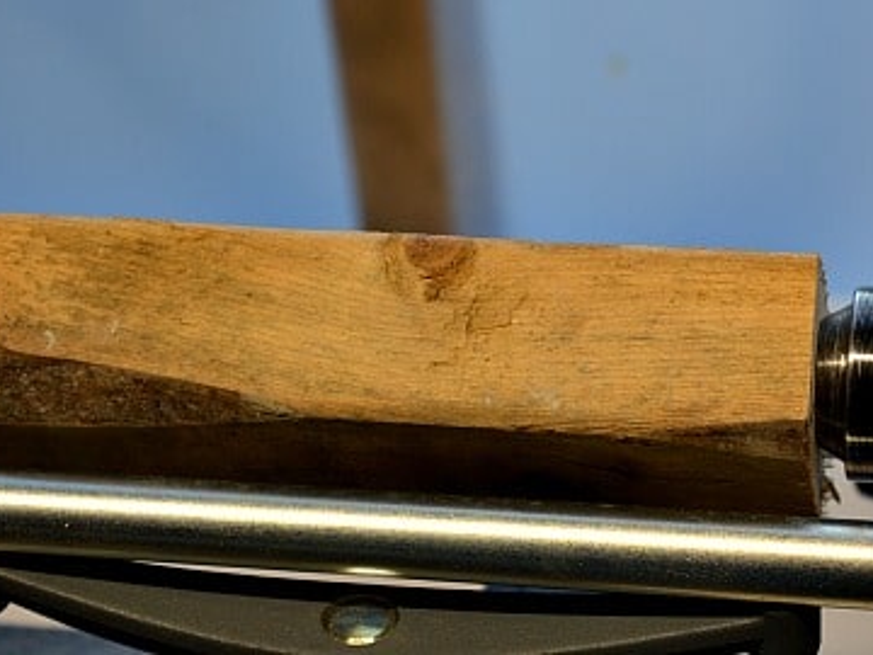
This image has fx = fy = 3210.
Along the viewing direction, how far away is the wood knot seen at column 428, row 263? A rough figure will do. 69 cm
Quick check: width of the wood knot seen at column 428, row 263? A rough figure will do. 2 cm
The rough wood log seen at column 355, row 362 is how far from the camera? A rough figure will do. 68 cm
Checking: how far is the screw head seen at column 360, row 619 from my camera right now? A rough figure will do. 70 cm
